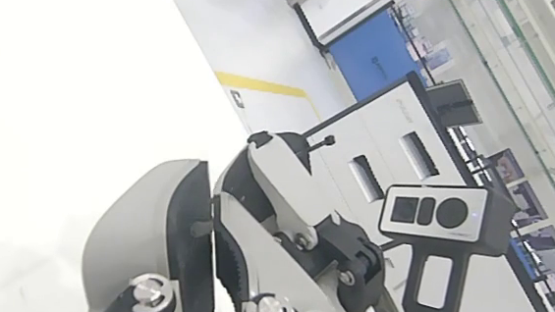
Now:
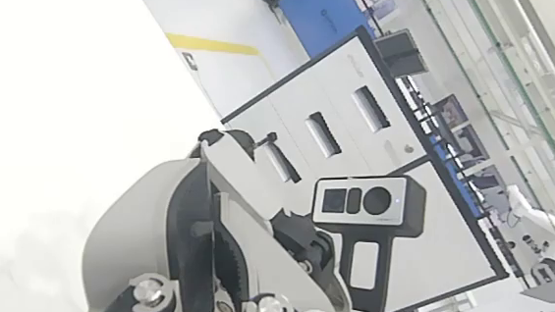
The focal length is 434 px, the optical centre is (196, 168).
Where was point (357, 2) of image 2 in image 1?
[409, 52]
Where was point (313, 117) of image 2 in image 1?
[357, 160]
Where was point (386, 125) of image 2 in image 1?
[434, 173]
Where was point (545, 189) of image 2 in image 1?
out of view
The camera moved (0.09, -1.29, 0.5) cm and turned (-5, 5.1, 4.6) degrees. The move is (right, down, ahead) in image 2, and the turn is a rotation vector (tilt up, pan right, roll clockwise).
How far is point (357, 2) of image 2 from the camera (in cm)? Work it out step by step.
Match in image 1: (409, 52)
Lens distortion: small
Corrected for the turn = (409, 52) rotated by (5, -5.1, -4.6) degrees = (357, 0)
Disparity in y = 0 - 2 = -2 px, too small to triangulate
Depth ≈ 375.2 cm
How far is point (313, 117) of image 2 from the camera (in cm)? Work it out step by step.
Match in image 1: (357, 160)
Lens distortion: small
Corrected for the turn = (357, 160) rotated by (5, -5.1, -4.6) degrees = (313, 112)
Disparity in y = 112 - 117 = -5 px, too small to triangulate
Depth ≈ 122.6 cm
